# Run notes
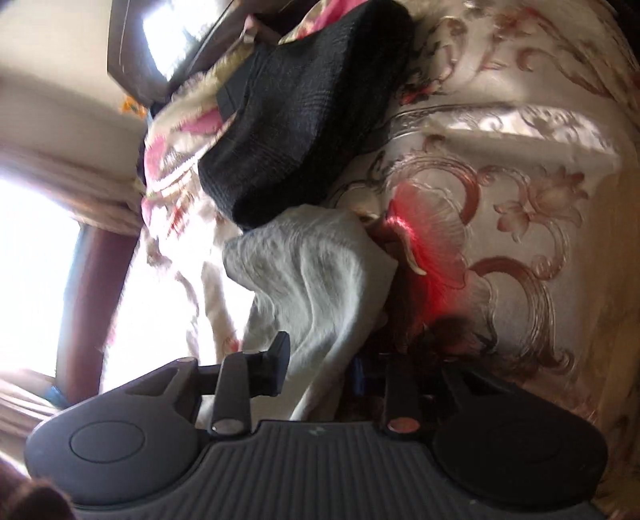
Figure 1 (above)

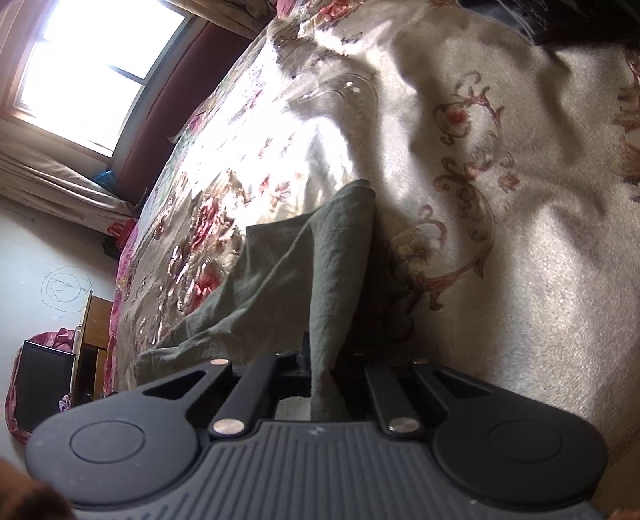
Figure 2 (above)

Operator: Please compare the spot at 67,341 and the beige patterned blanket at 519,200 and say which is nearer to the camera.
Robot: beige patterned blanket at 519,200
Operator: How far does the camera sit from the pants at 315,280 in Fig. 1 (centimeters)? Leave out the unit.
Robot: 13.1
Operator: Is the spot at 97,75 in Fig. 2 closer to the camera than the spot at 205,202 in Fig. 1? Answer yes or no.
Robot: no
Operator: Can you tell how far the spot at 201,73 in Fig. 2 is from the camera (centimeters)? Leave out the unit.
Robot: 165.7
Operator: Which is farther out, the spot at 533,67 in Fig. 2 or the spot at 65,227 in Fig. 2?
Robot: spot at 65,227 in Fig. 2
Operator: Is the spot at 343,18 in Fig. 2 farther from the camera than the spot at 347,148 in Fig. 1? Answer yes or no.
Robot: yes
